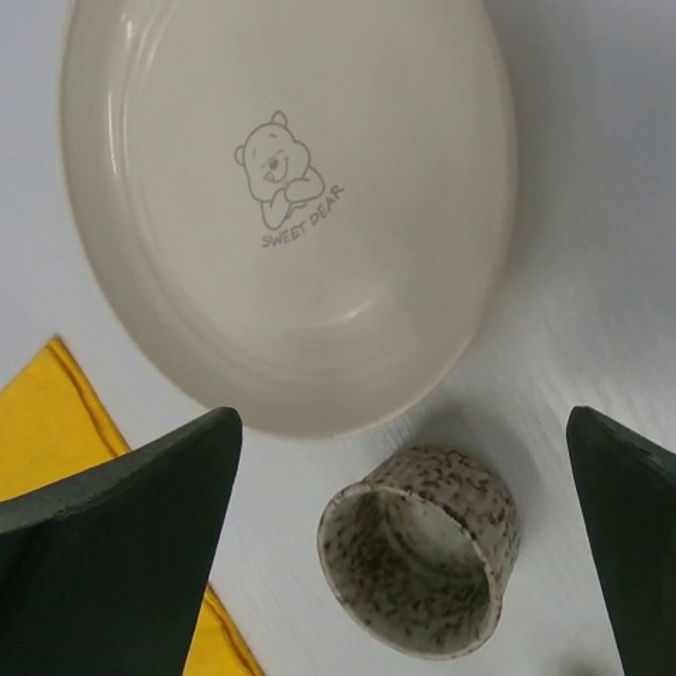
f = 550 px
Query: To put the white plate at (290, 168) where the small speckled cup is, should it go right or left in the photo?
[a] right [b] left
Result: a
Query: Is the small speckled cup too wide to fit between gripper fingers opened all the way to 4 cm?
[a] No [b] Yes
Result: b
Query: If the white plate at (290, 168) were slid to the small speckled cup, which way would it move in the image, down or up?
[a] down [b] up
Result: a
